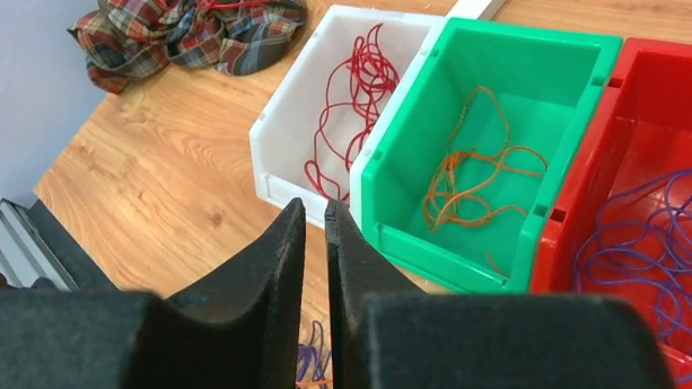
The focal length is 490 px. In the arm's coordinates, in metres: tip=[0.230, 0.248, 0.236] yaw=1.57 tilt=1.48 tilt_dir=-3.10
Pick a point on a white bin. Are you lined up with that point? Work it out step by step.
White bin: at (287, 123)
Where the gripper would land if it went straight down: (479, 353)
Gap right in the picture ≈ -0.124 m
Gap up in the picture ≈ 0.191 m
Picture right, in the arm's axes = (cos(yaw), sin(yaw)) = (cos(1.57), sin(1.57)) = (0.001, 1.000)
Picture up, in the arm's axes = (-sin(yaw), cos(yaw)) = (-1.000, 0.001)
Move = gap right * picture right + gap up * picture up = -0.124 * (0.001, 1.000) + 0.191 * (-1.000, 0.001) = (-0.191, -0.124) m
Goal = tip + move = (0.230, 0.248) + (-0.191, -0.124) = (0.039, 0.124) m
Distance to move = sqrt((-0.191)^2 + (-0.124)^2) = 0.228 m
Lined up (within 0.02 m)? 0.228 >= 0.02, so no
